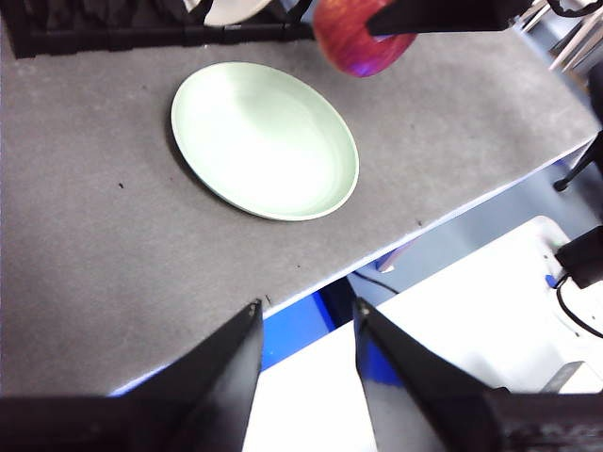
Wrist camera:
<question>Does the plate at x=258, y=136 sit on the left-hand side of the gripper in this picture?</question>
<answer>yes</answer>
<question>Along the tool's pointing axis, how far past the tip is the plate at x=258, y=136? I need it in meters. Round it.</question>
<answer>0.35</answer>
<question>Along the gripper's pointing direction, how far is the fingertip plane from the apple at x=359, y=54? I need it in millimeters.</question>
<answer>241</answer>
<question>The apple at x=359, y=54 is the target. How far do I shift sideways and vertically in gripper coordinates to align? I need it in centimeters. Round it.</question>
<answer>right: 4 / up: 8</answer>
